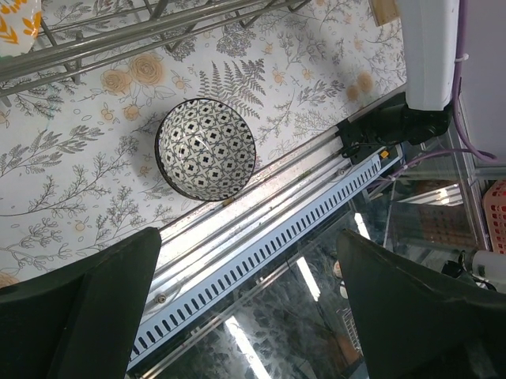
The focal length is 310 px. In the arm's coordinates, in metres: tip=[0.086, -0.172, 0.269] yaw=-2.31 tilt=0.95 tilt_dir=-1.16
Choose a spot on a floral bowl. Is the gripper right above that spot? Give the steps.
Floral bowl: pixel (20, 15)
Going straight down, the gripper lands at: (144, 202)
Offset right in the image ≈ -0.108 m
Offset up in the image ≈ 0.151 m
Image right, in the arm's axes = (cos(yaw), sin(yaw)) = (cos(-2.31), sin(-2.31)) = (-0.674, -0.739)
Image up, in the arm's axes = (-sin(yaw), cos(yaw)) = (0.739, -0.674)
Move = offset right · image right + offset up · image up = -0.108 · (-0.674, -0.739) + 0.151 · (0.739, -0.674) = (0.184, -0.022) m
New position = tip + move = (0.086, -0.172) + (0.184, -0.022) = (0.270, -0.194) m
Length of the move = √(0.184² + (-0.022)²) = 0.185 m
Lined up (within 0.02 m)? 0.185 ≥ 0.02, so no
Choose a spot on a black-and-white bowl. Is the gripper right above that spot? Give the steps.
Black-and-white bowl: pixel (204, 145)
Going straight down, the gripper lands at: (144, 202)
Offset right in the image ≈ 0.068 m
Offset up in the image ≈ 0.071 m
Image right, in the arm's axes = (cos(yaw), sin(yaw)) = (cos(-2.31), sin(-2.31)) = (-0.674, -0.739)
Image up, in the arm's axes = (-sin(yaw), cos(yaw)) = (0.739, -0.674)
Move = offset right · image right + offset up · image up = 0.068 · (-0.674, -0.739) + 0.071 · (0.739, -0.674) = (0.007, -0.098) m
New position = tip + move = (0.086, -0.172) + (0.007, -0.098) = (0.093, -0.270) m
Length of the move = √(0.007² + (-0.098)²) = 0.098 m
Lined up (within 0.02 m)? 0.098 ≥ 0.02, so no
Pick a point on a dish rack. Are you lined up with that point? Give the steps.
Dish rack: pixel (64, 61)
Going straight down, the gripper lands at: (144, 202)
Offset right in the image ≈ -0.078 m
Offset up in the image ≈ 0.106 m
Image right, in the arm's axes = (cos(yaw), sin(yaw)) = (cos(-2.31), sin(-2.31)) = (-0.674, -0.739)
Image up, in the arm's axes = (-sin(yaw), cos(yaw)) = (0.739, -0.674)
Move = offset right · image right + offset up · image up = -0.078 · (-0.674, -0.739) + 0.106 · (0.739, -0.674) = (0.131, -0.014) m
New position = tip + move = (0.086, -0.172) + (0.131, -0.014) = (0.217, -0.186) m
Length of the move = √(0.131² + (-0.014)²) = 0.132 m
Lined up (within 0.02 m)? 0.132 ≥ 0.02, so no
